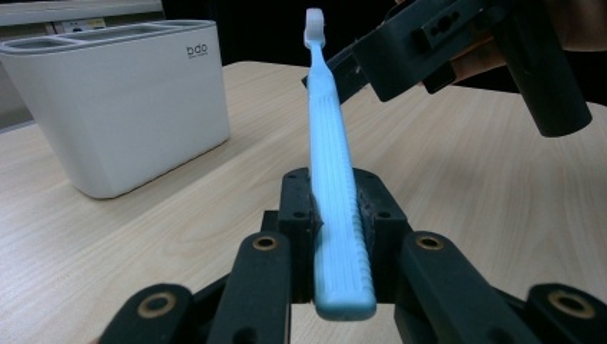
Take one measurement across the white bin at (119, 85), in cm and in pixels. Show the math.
Actual span ~ 14.0 cm
Edge pixels: (106, 29), (127, 191)
Span in the image = sqrt((127 - 106)**2 + (191 - 29)**2) = 163 px
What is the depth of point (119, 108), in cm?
21.9
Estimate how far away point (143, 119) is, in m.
0.237
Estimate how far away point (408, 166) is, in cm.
26.8
